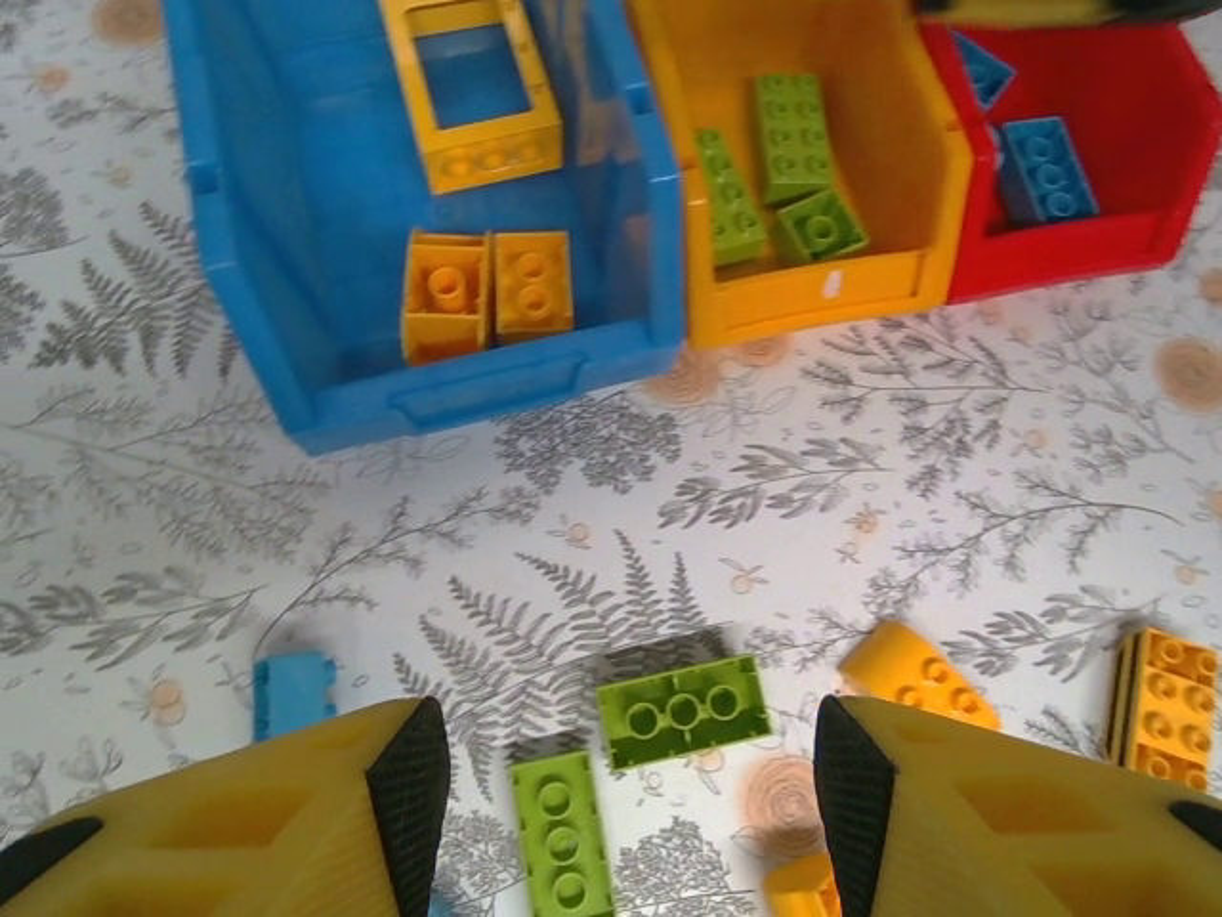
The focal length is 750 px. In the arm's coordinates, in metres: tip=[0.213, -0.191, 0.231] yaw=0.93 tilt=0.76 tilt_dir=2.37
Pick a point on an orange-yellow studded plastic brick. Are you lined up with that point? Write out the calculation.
Orange-yellow studded plastic brick: at (506, 148)
Spot straight below the gripper: (565, 705)
Gap right in the picture ≈ -0.029 m
Gap up in the picture ≈ 0.243 m
Picture right, in the arm's axes = (cos(yaw), sin(yaw)) = (cos(0.93), sin(0.93)) = (0.598, 0.802)
Picture up, in the arm's axes = (-sin(yaw), cos(yaw)) = (-0.802, 0.598)
Move = gap right × picture right + gap up × picture up = -0.029 × (0.598, 0.802) + 0.243 × (-0.802, 0.598) = (-0.212, 0.122) m
Target = tip + move = (0.213, -0.191) + (-0.212, 0.122) = (0.001, -0.069) m
Distance to move = √((-0.212)² + 0.122²) = 0.245 m
Lined up (within 0.02 m)? 0.245 ≥ 0.02, so no
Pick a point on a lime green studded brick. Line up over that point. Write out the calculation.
Lime green studded brick: at (795, 148)
Spot straight below the gripper: (565, 705)
Gap right in the picture ≈ 0.108 m
Gap up in the picture ≈ 0.254 m
Picture right, in the arm's axes = (cos(yaw), sin(yaw)) = (cos(0.93), sin(0.93)) = (0.598, 0.802)
Picture up, in the arm's axes = (-sin(yaw), cos(yaw)) = (-0.802, 0.598)
Move = gap right × picture right + gap up × picture up = 0.108 × (0.598, 0.802) + 0.254 × (-0.802, 0.598) = (-0.139, 0.239) m
Target = tip + move = (0.213, -0.191) + (-0.139, 0.239) = (0.074, 0.048) m
Distance to move = √((-0.139)² + 0.239²) = 0.276 m
Lined up already (within 0.02 m)? 0.276 ≥ 0.02, so no
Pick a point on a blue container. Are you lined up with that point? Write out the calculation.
Blue container: at (302, 163)
Spot straight below the gripper: (565, 705)
Gap right in the picture ≈ -0.127 m
Gap up in the picture ≈ 0.249 m
Picture right, in the arm's axes = (cos(yaw), sin(yaw)) = (cos(0.93), sin(0.93)) = (0.598, 0.802)
Picture up, in the arm's axes = (-sin(yaw), cos(yaw)) = (-0.802, 0.598)
Move = gap right × picture right + gap up × picture up = -0.127 × (0.598, 0.802) + 0.249 × (-0.802, 0.598) = (-0.276, 0.047) m
Target = tip + move = (0.213, -0.191) + (-0.276, 0.047) = (-0.063, -0.144) m
Distance to move = √((-0.276)² + 0.047²) = 0.280 m
Lined up (within 0.02 m)? 0.280 ≥ 0.02, so no
